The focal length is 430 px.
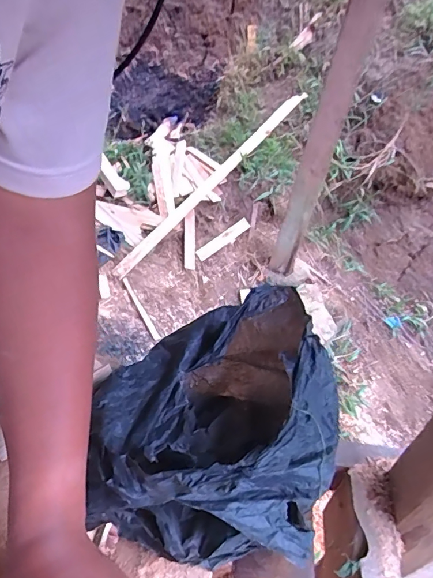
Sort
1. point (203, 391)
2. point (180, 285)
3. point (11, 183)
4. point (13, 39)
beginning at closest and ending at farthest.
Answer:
point (13, 39), point (11, 183), point (203, 391), point (180, 285)

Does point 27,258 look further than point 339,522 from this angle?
No

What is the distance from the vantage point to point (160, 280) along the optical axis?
1740mm

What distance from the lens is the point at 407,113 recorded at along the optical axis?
6.953 feet

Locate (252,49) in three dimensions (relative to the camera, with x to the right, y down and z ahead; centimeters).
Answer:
(15.3, -113.5, 234.0)

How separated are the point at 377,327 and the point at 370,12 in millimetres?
1175

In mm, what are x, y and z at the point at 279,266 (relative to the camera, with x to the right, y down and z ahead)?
(245, -76, 1841)

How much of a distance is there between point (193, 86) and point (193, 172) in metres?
0.62

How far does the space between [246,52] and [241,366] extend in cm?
218.2

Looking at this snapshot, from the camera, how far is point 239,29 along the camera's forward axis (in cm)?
235.2

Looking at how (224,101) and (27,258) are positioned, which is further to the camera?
(224,101)

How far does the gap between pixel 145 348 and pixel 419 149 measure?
4.736ft

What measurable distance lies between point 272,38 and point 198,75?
1.241ft

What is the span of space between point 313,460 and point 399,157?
2003mm

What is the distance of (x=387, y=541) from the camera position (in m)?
0.44

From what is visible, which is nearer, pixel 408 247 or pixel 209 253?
pixel 209 253

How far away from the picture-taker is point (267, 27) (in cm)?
233.3

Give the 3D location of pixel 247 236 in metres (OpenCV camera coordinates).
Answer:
(0.122, -0.207, 1.932)

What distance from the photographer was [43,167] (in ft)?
0.95

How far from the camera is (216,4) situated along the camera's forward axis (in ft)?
7.68

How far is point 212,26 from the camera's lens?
2357 mm

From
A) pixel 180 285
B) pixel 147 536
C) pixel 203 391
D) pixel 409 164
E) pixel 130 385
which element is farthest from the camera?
pixel 409 164

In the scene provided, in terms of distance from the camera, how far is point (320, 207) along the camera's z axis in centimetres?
218.4
